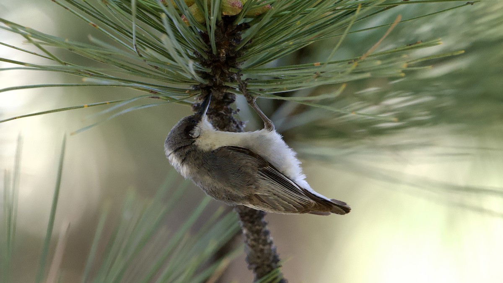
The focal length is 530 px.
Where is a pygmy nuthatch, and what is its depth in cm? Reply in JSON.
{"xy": [244, 167], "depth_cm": 25.2}
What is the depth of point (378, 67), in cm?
16.4
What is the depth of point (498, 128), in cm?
24.2
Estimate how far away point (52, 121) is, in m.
0.345
